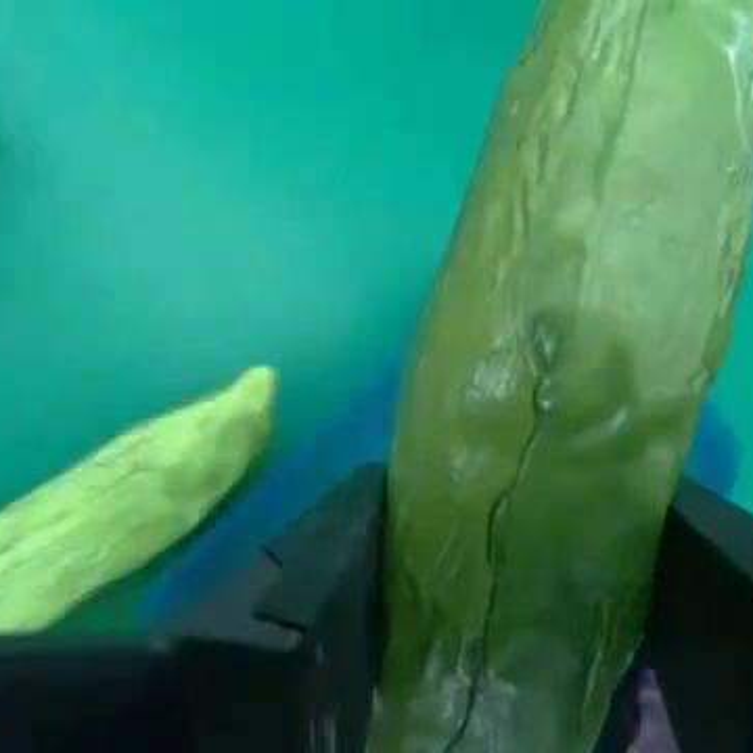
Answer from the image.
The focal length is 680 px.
Reaching the cucumber near (586, 356) means the fingers travel 1 centimetre right, 3 centimetres up and 2 centimetres back.
